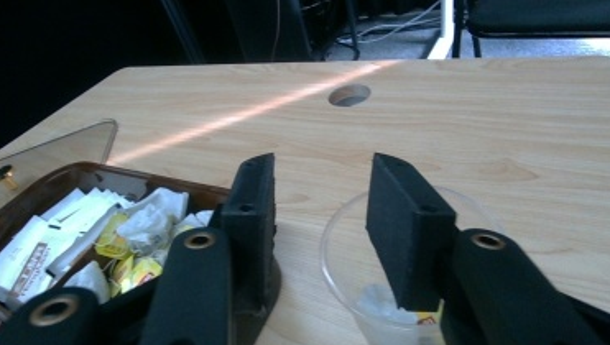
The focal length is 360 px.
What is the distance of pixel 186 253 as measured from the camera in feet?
0.213

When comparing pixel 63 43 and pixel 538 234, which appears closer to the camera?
pixel 538 234

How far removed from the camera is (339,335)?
0.216 m

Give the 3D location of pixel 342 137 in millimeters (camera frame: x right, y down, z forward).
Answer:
(38, -36, 364)

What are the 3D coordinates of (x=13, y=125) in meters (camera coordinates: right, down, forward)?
(-0.830, -0.134, 0.970)

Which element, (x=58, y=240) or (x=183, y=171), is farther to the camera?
(x=183, y=171)

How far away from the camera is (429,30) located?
6.191 ft

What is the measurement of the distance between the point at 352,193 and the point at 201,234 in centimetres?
23.8

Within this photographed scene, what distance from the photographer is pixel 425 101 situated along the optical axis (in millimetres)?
376

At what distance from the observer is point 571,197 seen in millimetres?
250

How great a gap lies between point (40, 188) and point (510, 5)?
1.039 m

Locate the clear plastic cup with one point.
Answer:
(375, 319)

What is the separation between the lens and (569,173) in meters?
0.265

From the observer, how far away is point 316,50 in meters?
1.815

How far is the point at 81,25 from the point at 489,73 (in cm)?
126.7

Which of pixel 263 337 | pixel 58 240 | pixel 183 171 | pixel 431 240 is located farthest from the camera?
pixel 183 171

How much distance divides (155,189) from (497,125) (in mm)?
296

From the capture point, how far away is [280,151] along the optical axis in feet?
1.217
